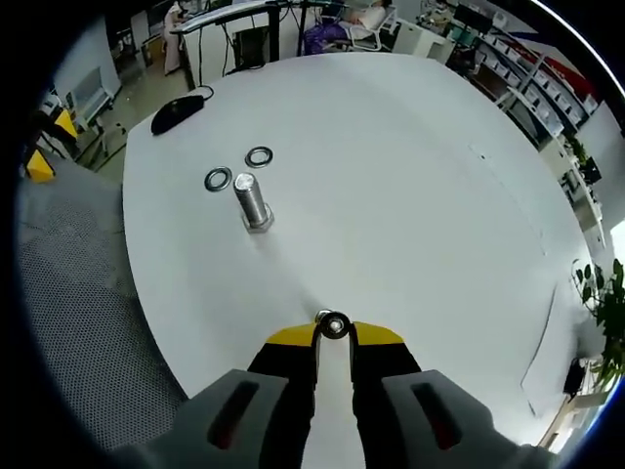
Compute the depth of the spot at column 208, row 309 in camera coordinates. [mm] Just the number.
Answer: 164
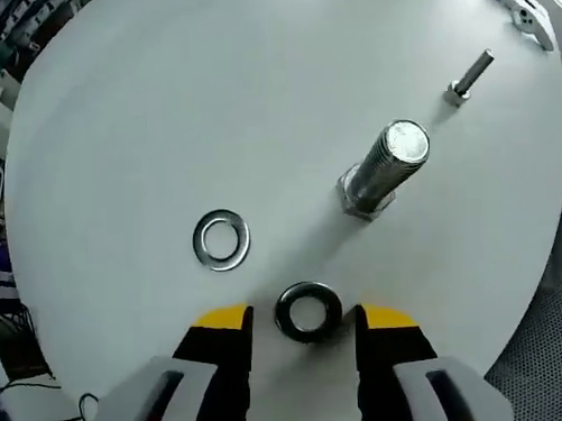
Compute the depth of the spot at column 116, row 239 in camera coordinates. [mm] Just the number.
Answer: 147
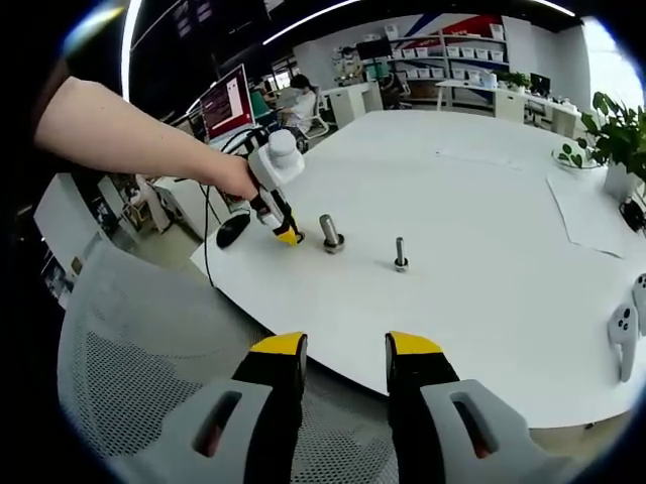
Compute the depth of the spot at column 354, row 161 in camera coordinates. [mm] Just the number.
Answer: 602
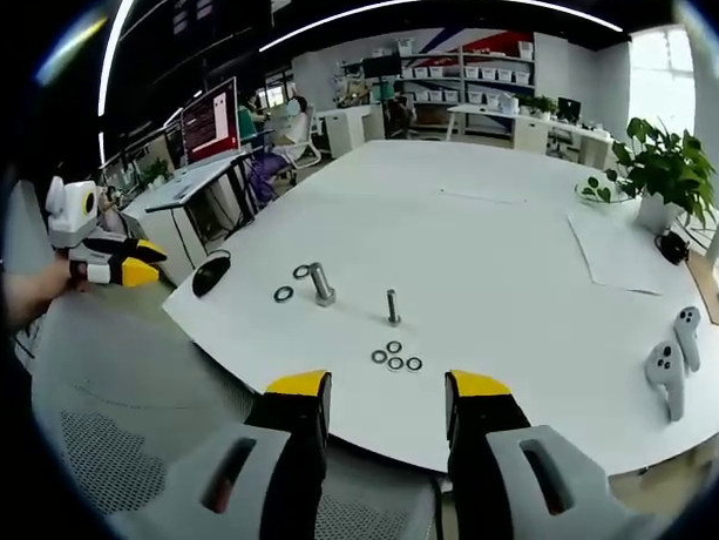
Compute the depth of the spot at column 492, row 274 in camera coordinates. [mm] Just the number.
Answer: 357
